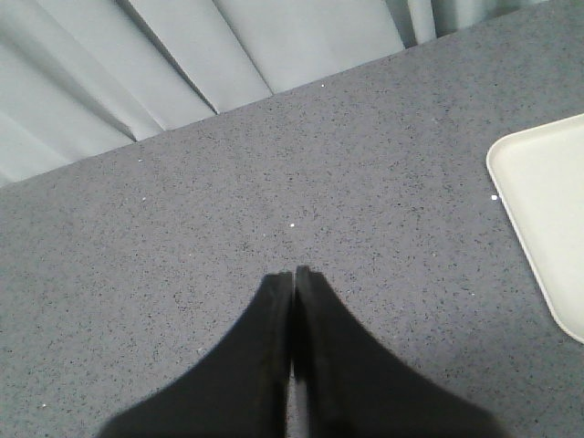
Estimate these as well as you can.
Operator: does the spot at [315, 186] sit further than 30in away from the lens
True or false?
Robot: false
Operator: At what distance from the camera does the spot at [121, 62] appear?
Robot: 22.0in
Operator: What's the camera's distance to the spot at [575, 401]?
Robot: 13.2in
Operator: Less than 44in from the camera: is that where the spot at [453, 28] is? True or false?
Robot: true
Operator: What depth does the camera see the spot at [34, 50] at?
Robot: 22.0in
